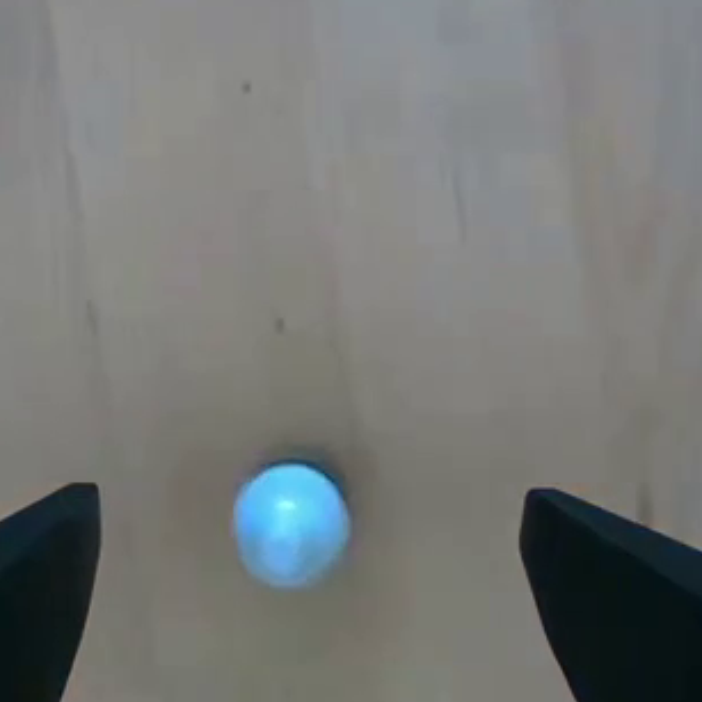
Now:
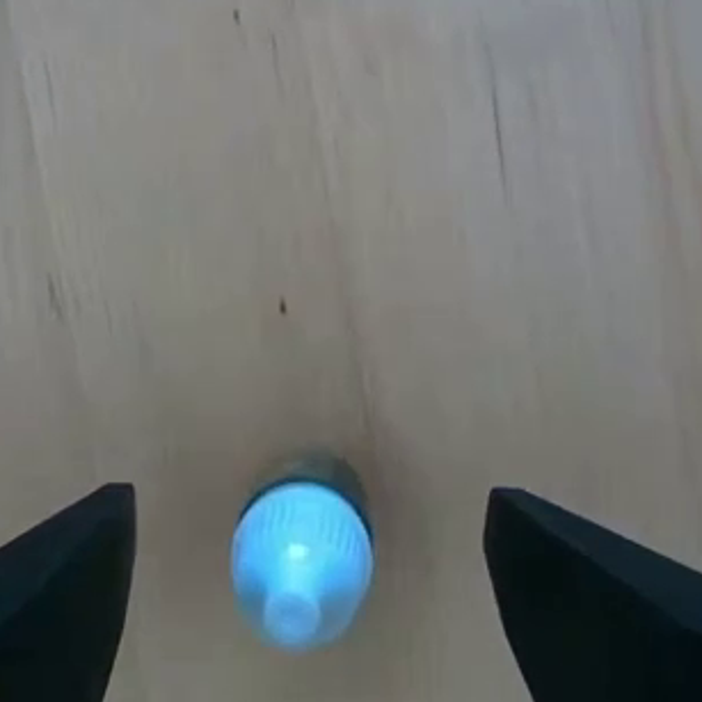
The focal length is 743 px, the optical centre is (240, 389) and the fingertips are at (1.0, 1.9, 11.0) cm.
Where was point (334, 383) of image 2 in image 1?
[322, 388]
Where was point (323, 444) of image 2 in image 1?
[310, 437]
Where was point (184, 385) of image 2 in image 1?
[193, 388]
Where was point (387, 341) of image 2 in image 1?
[366, 354]
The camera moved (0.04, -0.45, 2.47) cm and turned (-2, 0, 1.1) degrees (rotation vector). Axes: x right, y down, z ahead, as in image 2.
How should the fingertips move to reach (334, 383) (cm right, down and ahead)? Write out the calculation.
Same point in image 1: (322, 388)
Lens distortion: small, but the point shifts too little to triangulate reliably
Estimated depth: about 12.1 cm
Right of the camera = (x - centre x) * depth / focal length = (334 - 240) * 12.1 / 743 = 1.5 cm
Down from the camera = (y - centre y) * depth / focal length = (383 - 389) * 12.1 / 743 = -0.1 cm
From the fingertips = (right, down, depth) - fingertips = (1.5, -0.1, 12.1) - (1.0, 1.9, 11.0) = (0.5, -2.0, 1.1) cm
Is that point where the fingertips would close? no
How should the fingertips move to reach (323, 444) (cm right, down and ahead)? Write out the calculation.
Same point in image 1: (310, 437)
Lens distortion: small
Without the rotation = (310, 437) rotated by (2, 0, -1.1) degrees = (311, 410)
Parallax in y = 410 - 444 = -34 px
Pixels from centre = 410 - 389 = 21 px
Depth = (focal length * move down - pixels from centre * move ahead) / parallax = (743 * (-0.45) - 21 * 2.47) / (-34) = (-334.35 - 51.87) / (-34) = -386.22 / (-34) = 11.4 cm
Right of the camera = (x - centre x) * depth / focal length = (323 - 240) * 11.4 / 743 = 1.3 cm
Down from the camera = (y - centre y) * depth / focal length = (444 - 389) * 11.4 / 743 = 0.8 cm
From the fingertips = (right, down, depth) - fingertips = (1.3, 0.8, 11.4) - (1.0, 1.9, 11.0) = (0.3, -1.1, 0.4) cm
Is that point where the fingertips would close? maybe
